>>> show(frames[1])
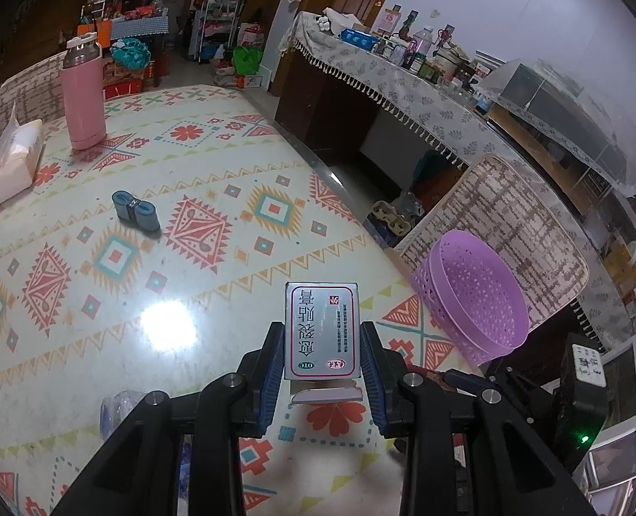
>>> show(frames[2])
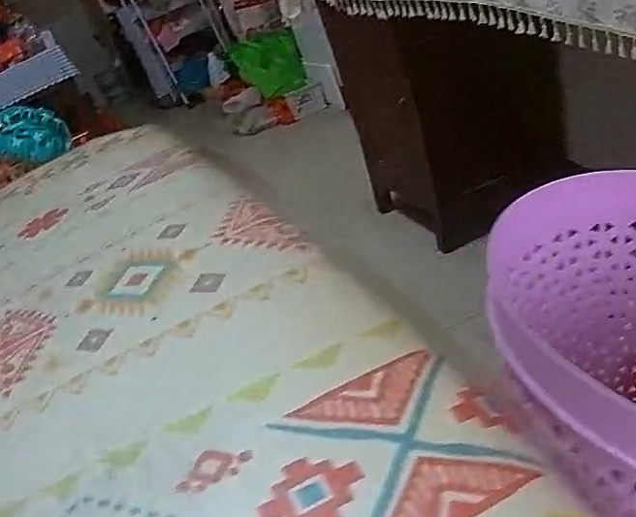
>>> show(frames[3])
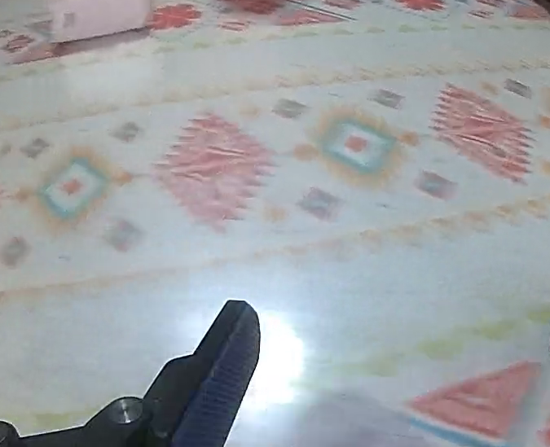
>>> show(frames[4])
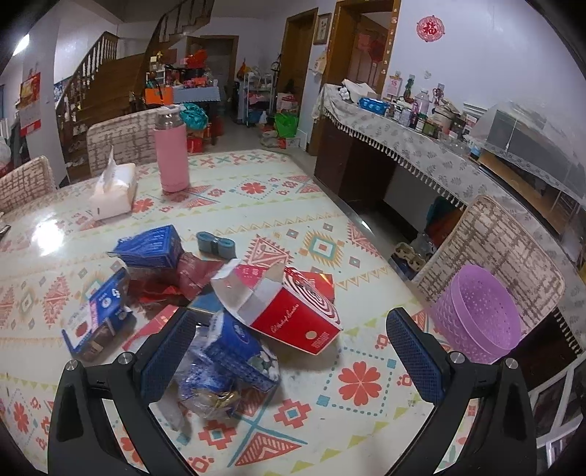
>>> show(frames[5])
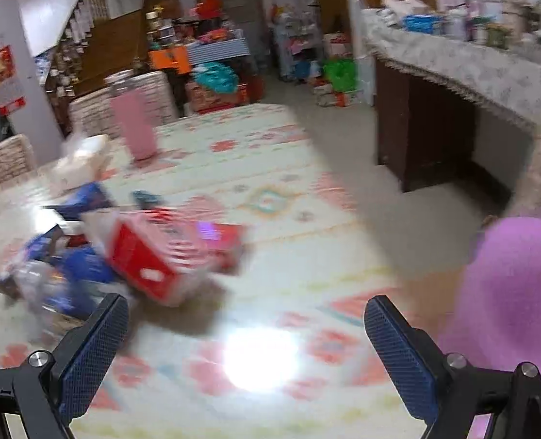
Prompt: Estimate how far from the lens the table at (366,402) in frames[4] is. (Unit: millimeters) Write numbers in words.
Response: One hundred ninety-one millimetres.

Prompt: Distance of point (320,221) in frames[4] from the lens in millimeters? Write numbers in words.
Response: Four hundred twenty millimetres.

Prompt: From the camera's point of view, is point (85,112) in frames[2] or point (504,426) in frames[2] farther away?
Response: Point (85,112) in frames[2].

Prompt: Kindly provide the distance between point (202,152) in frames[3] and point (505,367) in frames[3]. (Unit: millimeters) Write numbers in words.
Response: Two hundred eighteen millimetres.

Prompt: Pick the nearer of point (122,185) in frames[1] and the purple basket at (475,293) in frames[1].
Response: Point (122,185) in frames[1].

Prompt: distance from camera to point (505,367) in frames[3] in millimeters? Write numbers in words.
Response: Two hundred fourteen millimetres.

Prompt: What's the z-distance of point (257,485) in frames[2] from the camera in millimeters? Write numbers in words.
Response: Two hundred one millimetres.

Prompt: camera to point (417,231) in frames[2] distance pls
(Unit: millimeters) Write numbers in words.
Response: One thousand eight hundred fifty-two millimetres.

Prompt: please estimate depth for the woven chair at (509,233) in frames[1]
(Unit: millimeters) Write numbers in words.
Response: Four hundred eighty-five millimetres.

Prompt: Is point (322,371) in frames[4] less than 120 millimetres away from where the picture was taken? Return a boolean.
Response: False

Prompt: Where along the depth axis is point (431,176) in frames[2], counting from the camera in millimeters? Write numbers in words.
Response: One thousand six hundred five millimetres.

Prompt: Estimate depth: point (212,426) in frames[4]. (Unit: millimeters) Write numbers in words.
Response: One hundred fifty-six millimetres.

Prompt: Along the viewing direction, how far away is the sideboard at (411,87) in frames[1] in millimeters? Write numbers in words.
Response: Eight hundred thirty-five millimetres.

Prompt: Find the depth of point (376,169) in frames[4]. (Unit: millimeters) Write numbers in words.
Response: One thousand five hundred eighty-two millimetres.

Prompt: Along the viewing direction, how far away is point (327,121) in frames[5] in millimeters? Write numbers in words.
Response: Two thousand five hundred fifty millimetres.

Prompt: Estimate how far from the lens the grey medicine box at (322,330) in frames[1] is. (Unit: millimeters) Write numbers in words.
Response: One hundred fourteen millimetres.

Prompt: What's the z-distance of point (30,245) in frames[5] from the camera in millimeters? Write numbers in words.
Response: Three hundred twelve millimetres.

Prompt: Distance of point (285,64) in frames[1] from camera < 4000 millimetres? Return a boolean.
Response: True

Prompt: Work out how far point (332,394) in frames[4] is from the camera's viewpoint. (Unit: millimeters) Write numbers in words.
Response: One hundred ninety-nine millimetres.

